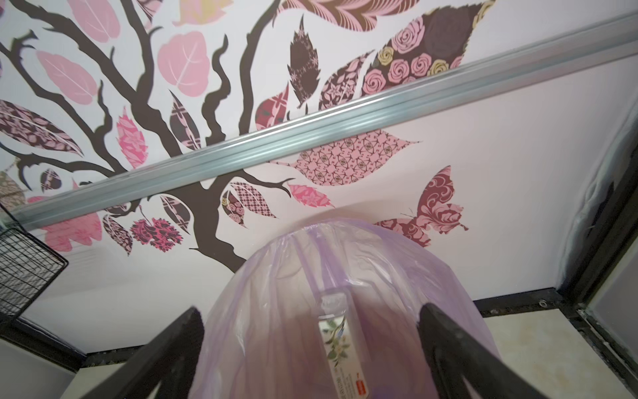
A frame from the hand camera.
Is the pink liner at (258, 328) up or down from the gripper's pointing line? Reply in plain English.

In the tool frame, the vertical direction toward the pink liner at (258, 328) is down.

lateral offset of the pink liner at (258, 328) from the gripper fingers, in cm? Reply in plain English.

The left-right offset of the pink liner at (258, 328) with respect to the end effector is 6.6cm left.

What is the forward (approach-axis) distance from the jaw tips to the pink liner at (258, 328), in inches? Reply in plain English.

In the pointing direction, the distance still to close between the jaws and the pink liner at (258, 328) is 5.0in.

